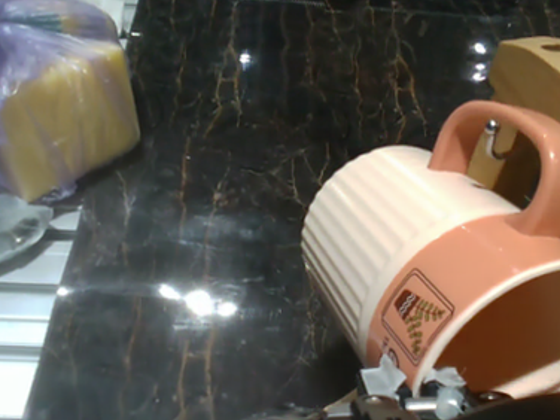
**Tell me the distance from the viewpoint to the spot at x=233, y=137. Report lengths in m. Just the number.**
0.514

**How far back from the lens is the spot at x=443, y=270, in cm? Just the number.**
18.6

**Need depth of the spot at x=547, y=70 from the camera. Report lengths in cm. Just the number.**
22.7

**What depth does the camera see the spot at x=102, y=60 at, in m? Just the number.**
0.440

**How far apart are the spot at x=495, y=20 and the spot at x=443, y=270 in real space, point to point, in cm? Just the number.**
51.5

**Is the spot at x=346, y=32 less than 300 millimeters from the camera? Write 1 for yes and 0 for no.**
0

